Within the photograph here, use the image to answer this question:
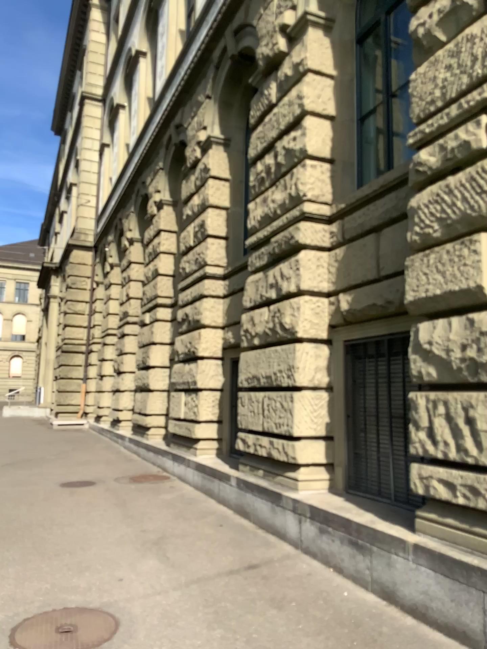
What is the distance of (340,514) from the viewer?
170 inches

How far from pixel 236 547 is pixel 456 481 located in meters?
2.14

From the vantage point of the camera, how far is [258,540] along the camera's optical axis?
491 cm

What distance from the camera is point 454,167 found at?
381 cm

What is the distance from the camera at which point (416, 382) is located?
3.90 m

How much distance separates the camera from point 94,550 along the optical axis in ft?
15.1

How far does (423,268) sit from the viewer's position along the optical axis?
3.83 m

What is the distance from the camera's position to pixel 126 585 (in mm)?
3973

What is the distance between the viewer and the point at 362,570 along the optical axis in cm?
403

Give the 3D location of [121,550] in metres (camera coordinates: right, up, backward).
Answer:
(-1.04, -2.01, -4.62)

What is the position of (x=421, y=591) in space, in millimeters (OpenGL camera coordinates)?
(1158, -1773, -3465)

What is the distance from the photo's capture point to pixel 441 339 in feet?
12.0

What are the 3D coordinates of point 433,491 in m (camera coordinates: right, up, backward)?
(1.30, -1.19, -3.64)

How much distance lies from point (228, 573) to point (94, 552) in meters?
1.21
